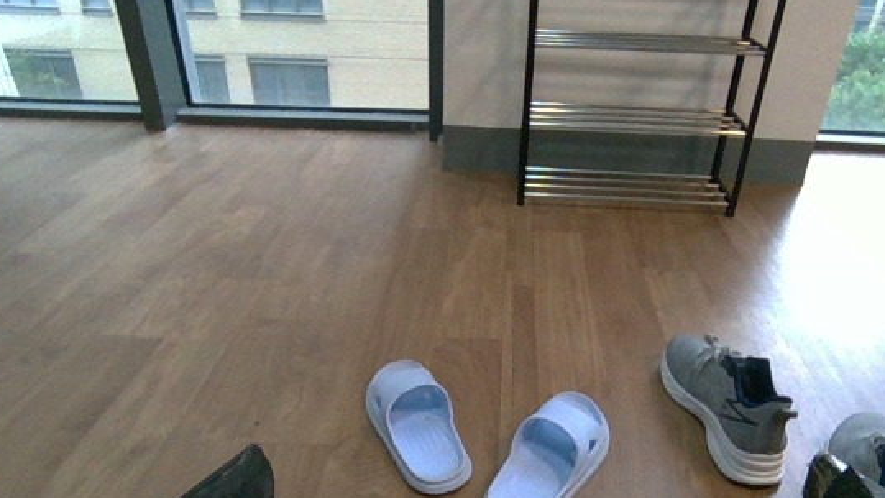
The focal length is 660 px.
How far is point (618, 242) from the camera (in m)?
1.35
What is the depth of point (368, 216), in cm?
145.2
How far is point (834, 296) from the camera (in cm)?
117.9
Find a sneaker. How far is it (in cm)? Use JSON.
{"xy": [724, 387], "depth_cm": 83.1}
